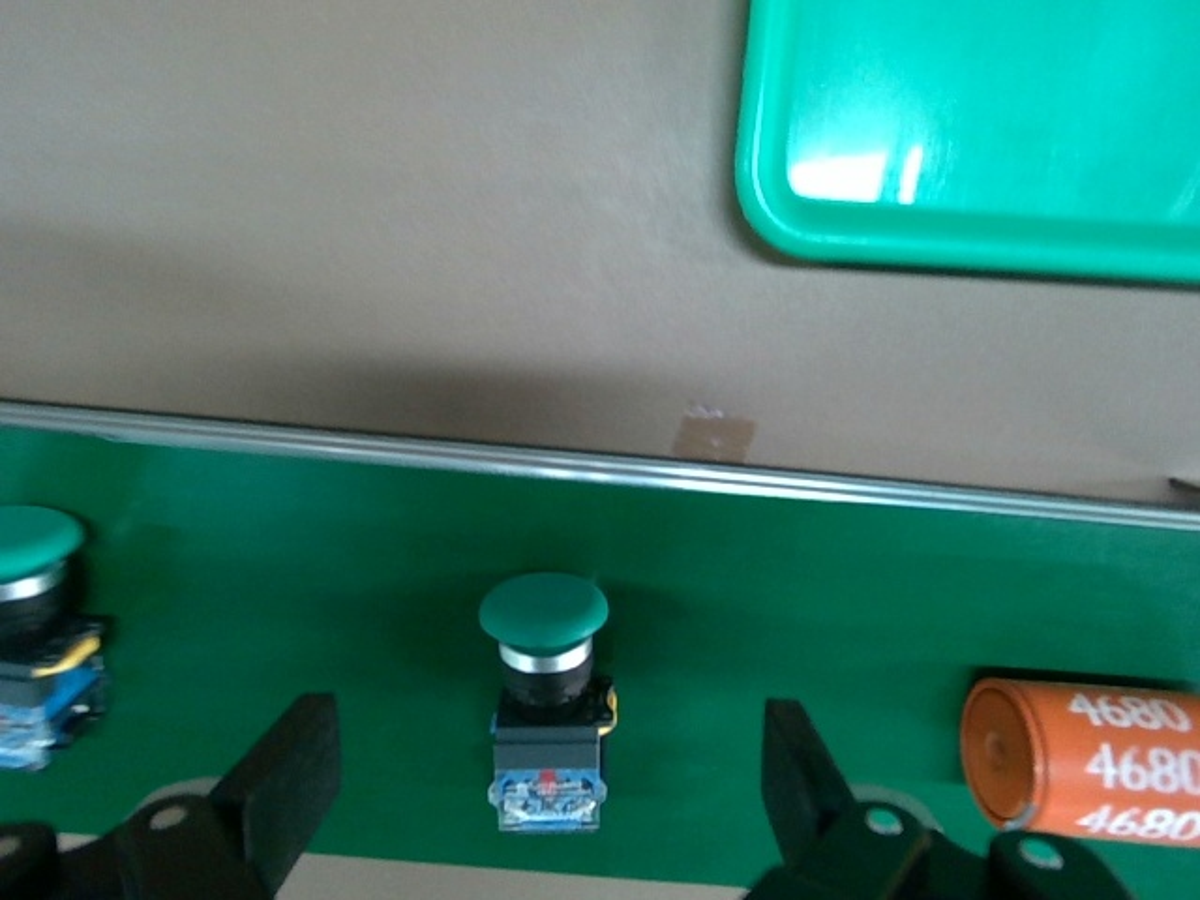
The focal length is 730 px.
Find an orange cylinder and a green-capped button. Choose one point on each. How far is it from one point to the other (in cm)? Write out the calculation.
Orange cylinder: pixel (1084, 760), depth ~ 20.9 cm
Green-capped button: pixel (544, 614), depth ~ 22.4 cm
Difference across the image ~ 16.3 cm
Depth difference = 22.4 - 20.9 = 1.5 cm
Distance = sqrt(difference across the image**2 + depth difference**2) = sqrt(16.3**2 + 1.5**2) = 16.4 cm
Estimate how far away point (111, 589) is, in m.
0.236
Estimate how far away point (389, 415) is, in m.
0.296
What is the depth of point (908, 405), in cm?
29.2
